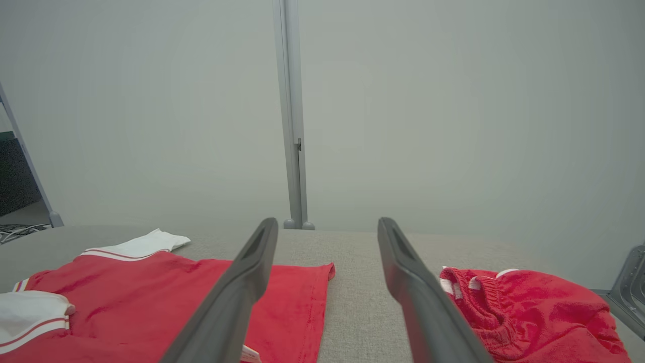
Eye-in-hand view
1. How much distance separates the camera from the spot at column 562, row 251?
70.6 centimetres
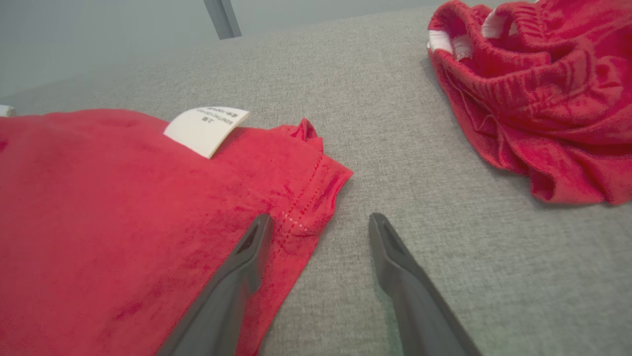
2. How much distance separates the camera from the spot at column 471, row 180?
11.3 centimetres
